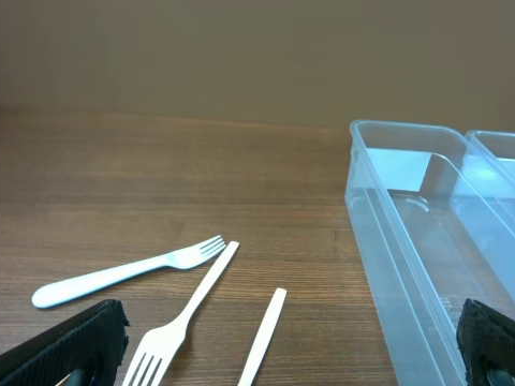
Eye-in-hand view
To be in line with the container at (439, 203), the fingertips should slide 18.7 centimetres to the right.
With respect to the gripper tips, the lateral displacement of the fork handle at (62, 291) is 18.9 centimetres to the left.
The z-distance from the camera to the container at (439, 203) is 44.7 centimetres.
